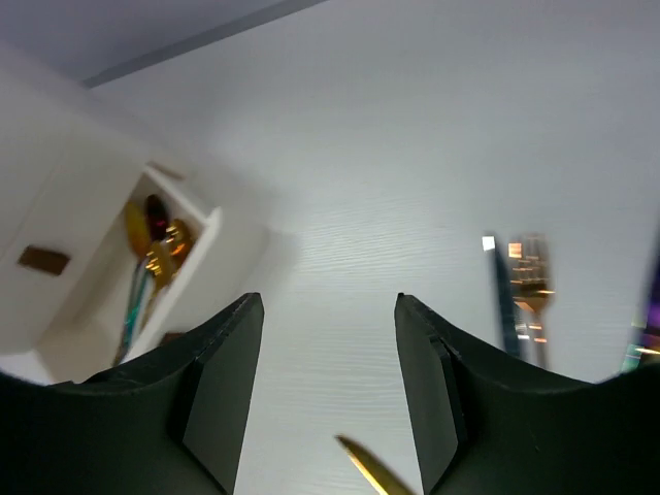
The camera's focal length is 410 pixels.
Find the depth of point (403,403). (in cm) Digits only.
Answer:
33
Tell me which of point (377,50) and point (597,20) sits nearer to the lens.
Answer:
point (597,20)
Point (277,380) or point (521,191), which one's closer?
Answer:
point (521,191)
Find the distance between point (291,299) and the camera. (in cm) Digits only.
Answer:
39
What's the as-the-crow-flies distance from point (377,50) to point (291,299) (cm)? Digits only.
Answer:
26
Give the depth of point (335,147) relative to the camera. (in cm) Digits only.
Answer:
41
